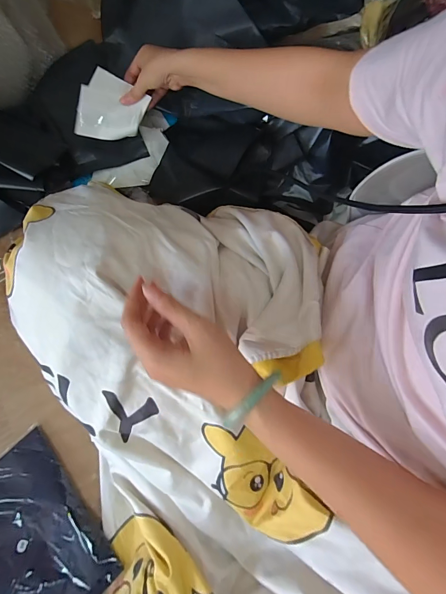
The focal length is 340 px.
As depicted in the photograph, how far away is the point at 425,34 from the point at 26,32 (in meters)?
0.676

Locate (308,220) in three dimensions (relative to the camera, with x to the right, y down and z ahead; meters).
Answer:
(0.148, -0.148, 0.623)

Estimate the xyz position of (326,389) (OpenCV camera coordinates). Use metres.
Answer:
(0.103, 0.087, 0.405)

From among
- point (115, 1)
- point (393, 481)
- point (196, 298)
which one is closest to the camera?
point (393, 481)

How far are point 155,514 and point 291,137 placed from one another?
556 mm

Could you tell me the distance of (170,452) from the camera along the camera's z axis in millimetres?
446

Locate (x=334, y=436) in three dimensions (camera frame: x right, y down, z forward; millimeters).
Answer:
(88, 108, 333)

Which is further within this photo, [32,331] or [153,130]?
[153,130]

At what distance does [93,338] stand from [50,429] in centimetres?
26.0

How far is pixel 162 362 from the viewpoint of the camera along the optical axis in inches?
11.79

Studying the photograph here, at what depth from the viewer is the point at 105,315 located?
0.369 metres

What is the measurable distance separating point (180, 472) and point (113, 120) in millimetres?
510

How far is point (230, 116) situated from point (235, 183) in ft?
0.409

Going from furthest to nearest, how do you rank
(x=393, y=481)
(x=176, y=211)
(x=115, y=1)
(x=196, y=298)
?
(x=115, y=1) > (x=176, y=211) > (x=196, y=298) > (x=393, y=481)

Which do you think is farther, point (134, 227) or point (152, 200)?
point (152, 200)

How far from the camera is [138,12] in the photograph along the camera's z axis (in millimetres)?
494

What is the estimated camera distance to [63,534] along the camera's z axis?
0.526 m

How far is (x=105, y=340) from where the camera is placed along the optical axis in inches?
15.11

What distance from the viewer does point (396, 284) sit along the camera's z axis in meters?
0.302

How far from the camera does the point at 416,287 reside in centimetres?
23.3

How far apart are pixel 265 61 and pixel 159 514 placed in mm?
572

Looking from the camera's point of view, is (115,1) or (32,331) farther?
(115,1)

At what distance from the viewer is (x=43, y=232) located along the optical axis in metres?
0.378
